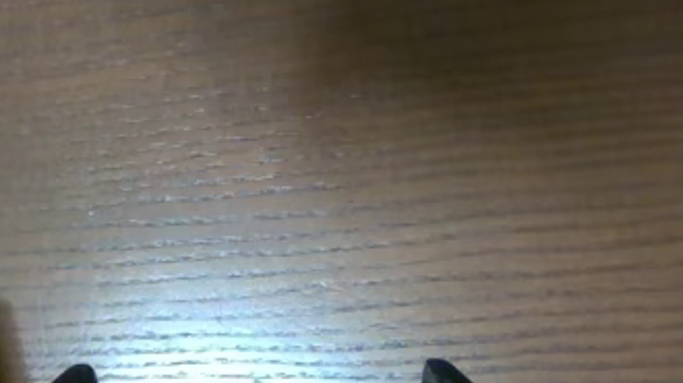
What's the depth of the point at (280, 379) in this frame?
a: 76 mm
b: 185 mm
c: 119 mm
b
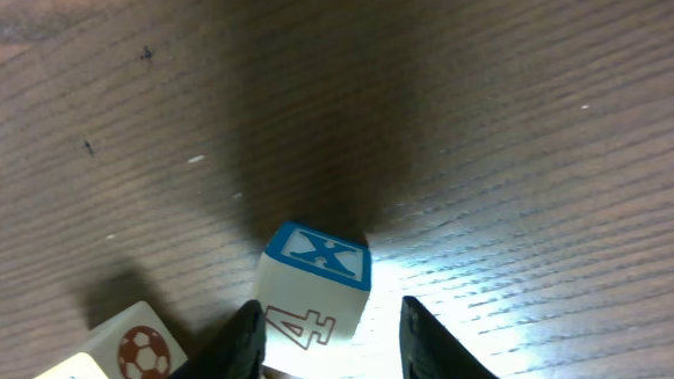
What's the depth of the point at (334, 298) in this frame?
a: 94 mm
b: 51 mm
a
